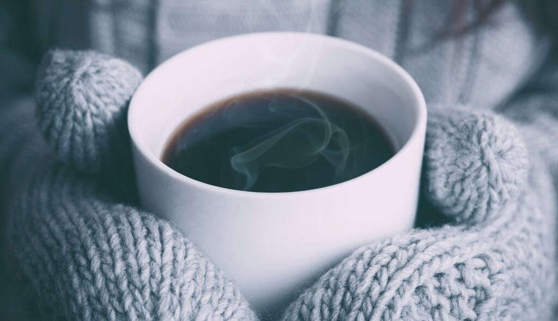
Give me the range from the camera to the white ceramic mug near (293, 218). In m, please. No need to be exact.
0.21 meters
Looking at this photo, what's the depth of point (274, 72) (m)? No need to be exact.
0.28 meters
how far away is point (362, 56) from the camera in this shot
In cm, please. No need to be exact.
26 centimeters
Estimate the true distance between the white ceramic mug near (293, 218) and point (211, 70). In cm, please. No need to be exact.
8 centimeters
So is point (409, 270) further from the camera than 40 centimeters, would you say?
no
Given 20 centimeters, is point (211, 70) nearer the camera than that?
no
